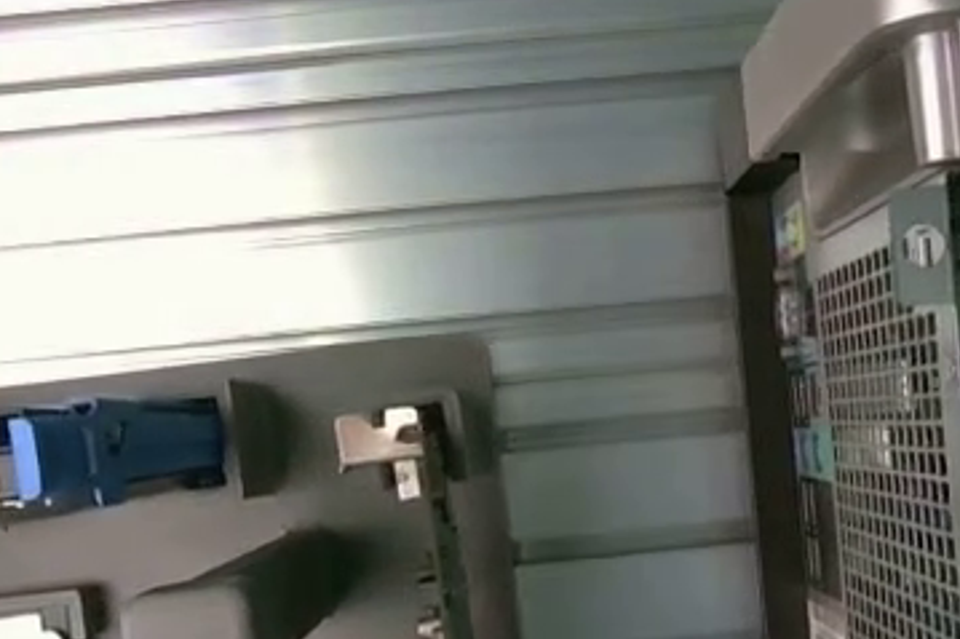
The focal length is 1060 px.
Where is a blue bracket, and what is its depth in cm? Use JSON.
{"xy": [81, 455], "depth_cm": 21.2}
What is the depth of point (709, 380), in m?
0.368
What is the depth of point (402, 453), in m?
0.243
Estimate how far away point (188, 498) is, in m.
0.357
